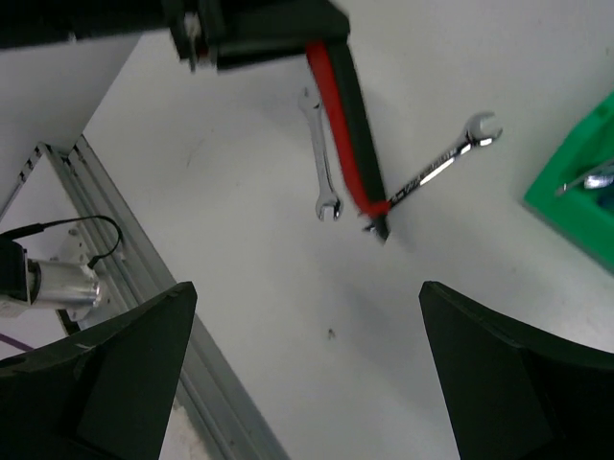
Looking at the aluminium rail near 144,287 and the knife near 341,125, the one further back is the aluminium rail.
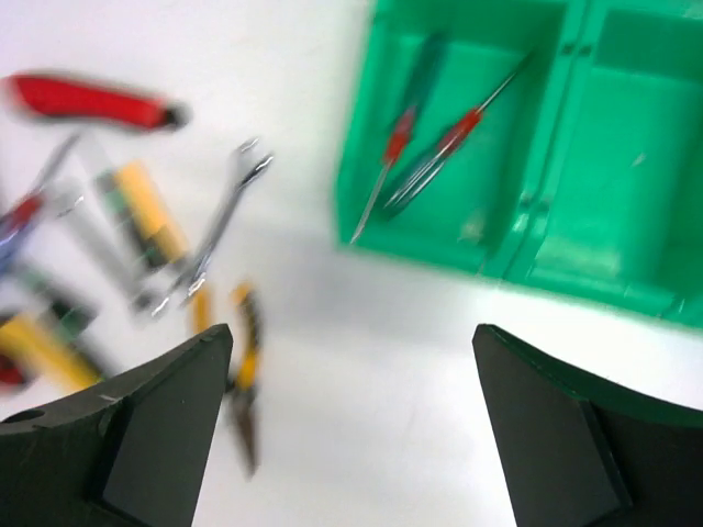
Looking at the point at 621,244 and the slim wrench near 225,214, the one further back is the slim wrench near 225,214.
